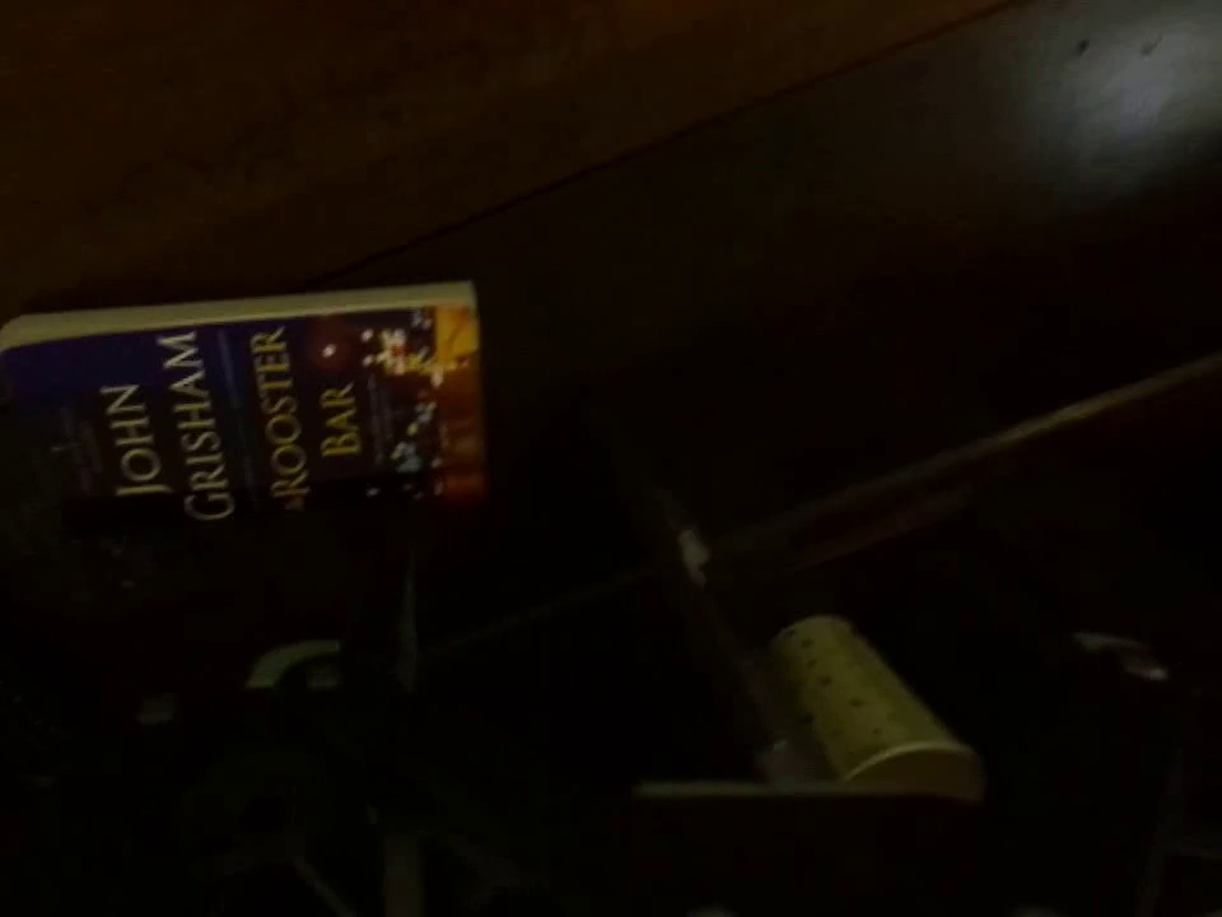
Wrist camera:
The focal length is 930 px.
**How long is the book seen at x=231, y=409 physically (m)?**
0.190 metres

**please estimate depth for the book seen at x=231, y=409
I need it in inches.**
15.7 inches

